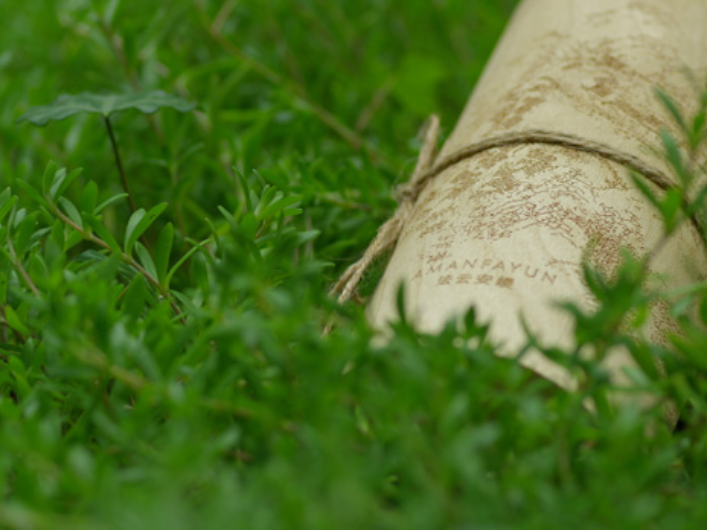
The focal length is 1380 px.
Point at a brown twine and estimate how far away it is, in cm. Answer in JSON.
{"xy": [462, 154], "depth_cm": 37.4}
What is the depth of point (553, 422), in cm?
28.8
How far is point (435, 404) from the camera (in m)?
0.277
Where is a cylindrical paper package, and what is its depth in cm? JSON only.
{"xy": [552, 162], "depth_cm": 36.0}
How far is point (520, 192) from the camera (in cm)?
35.1
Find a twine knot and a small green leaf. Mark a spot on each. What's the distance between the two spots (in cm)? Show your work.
Twine knot: pixel (398, 217), depth ≈ 38.0 cm
Small green leaf: pixel (104, 105), depth ≈ 40.9 cm
Gap across the image ≈ 9.5 cm
Depth gap = 40.9 - 38.0 = 2.9 cm
Distance = √(gap across the image² + depth gap²) = √(9.5² + 2.9²) = 9.9 cm
